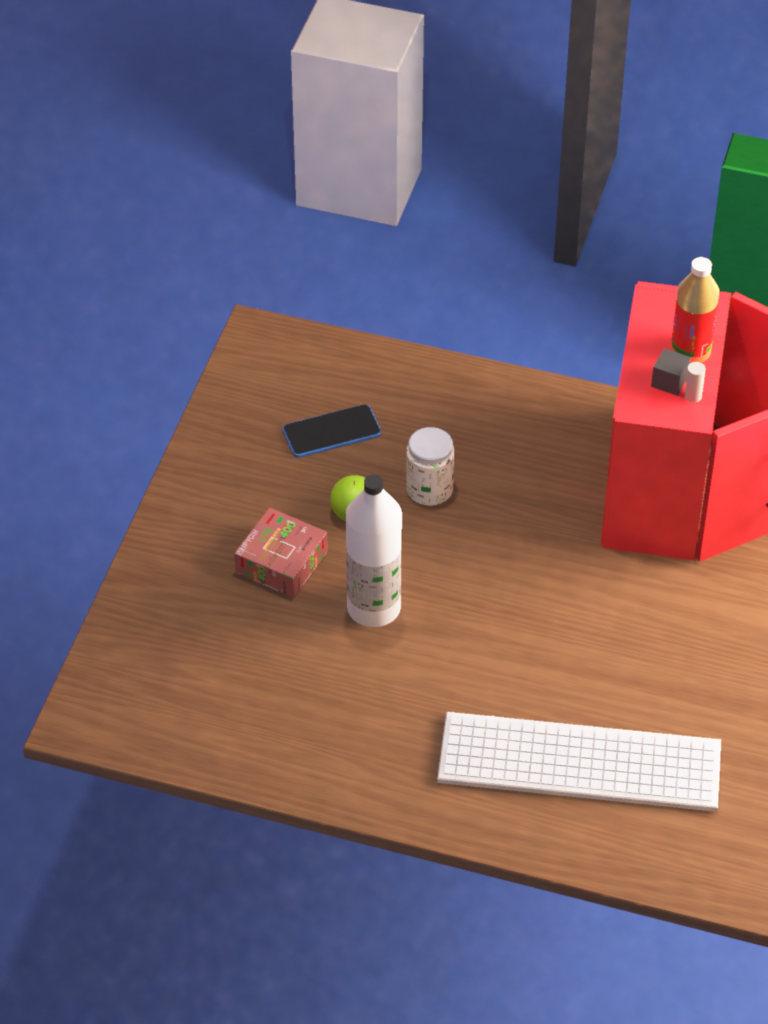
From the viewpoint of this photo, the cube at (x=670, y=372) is 413 centimetres away.
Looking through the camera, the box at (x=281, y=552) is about 429 centimetres away.
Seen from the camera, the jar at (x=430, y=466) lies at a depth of 435 centimetres.
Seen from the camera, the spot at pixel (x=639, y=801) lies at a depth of 402 centimetres.
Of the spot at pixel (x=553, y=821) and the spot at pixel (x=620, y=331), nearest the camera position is the spot at pixel (x=553, y=821).
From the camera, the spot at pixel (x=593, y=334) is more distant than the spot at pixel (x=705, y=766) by 188 centimetres.
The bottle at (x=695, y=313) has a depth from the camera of 412 centimetres.
